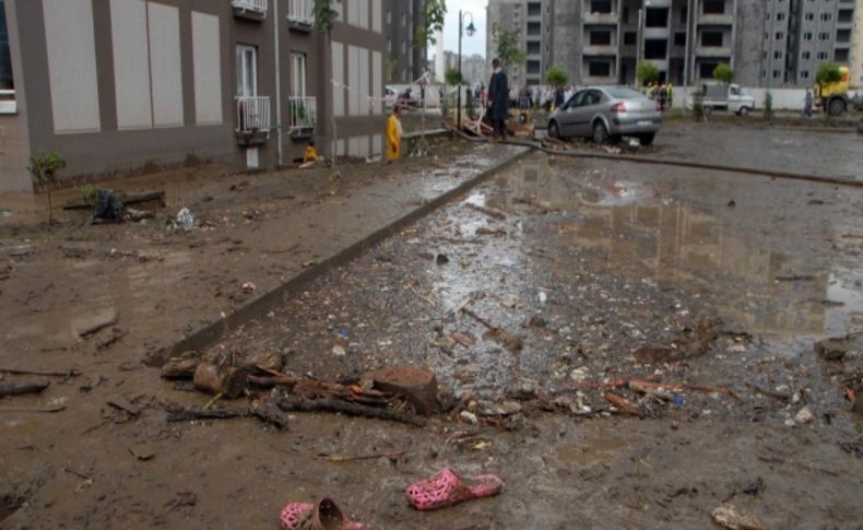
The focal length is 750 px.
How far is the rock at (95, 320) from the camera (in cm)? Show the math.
Edges: (72, 331), (118, 313)
Physical span ≈ 32.8 cm
Apparent span = √((118 − 72)² + (331 − 313)²) = 49 px
Depth = focal length × physical span ÷ apparent span = 750 × 32.8 ÷ 49 = 502.0 cm
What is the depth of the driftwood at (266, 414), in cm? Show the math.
Edges: (250, 404), (288, 423)
Physical span ≈ 21.7 cm
Apparent span = √((288 − 250)² + (423 − 404)²) = 42 px
Depth = focal length × physical span ÷ apparent span = 750 × 21.7 ÷ 42 = 387.5 cm
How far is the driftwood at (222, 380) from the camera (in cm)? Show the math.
Edges: (193, 376), (245, 384)
Physical span ≈ 28.8 cm
Apparent span = √((245 − 193)² + (384 − 376)²) = 53 px
Depth = focal length × physical span ÷ apparent span = 750 × 28.8 ÷ 53 = 407.5 cm
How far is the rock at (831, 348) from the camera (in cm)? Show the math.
Edges: (813, 348), (849, 346)
Physical span ≈ 24.0 cm
Apparent span = √((849 − 813)² + (348 − 346)²) = 36 px
Depth = focal length × physical span ÷ apparent span = 750 × 24.0 ÷ 36 = 500.0 cm
